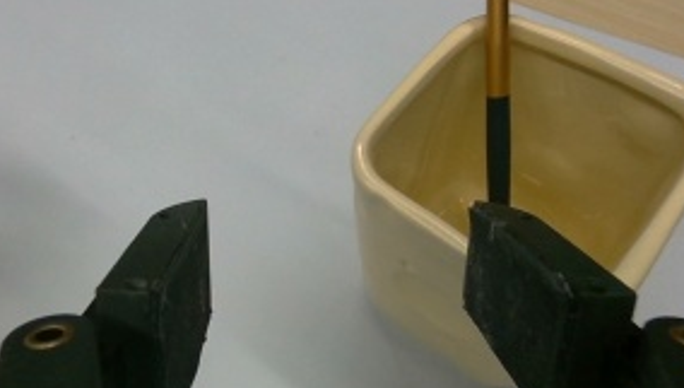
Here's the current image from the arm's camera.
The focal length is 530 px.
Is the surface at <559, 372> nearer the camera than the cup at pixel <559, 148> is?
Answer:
yes
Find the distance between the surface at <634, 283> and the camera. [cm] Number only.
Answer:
12.8
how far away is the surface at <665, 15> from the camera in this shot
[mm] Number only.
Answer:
352
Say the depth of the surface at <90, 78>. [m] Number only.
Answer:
0.335
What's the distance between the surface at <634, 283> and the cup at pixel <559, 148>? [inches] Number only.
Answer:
3.3
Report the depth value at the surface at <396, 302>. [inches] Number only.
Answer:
7.9
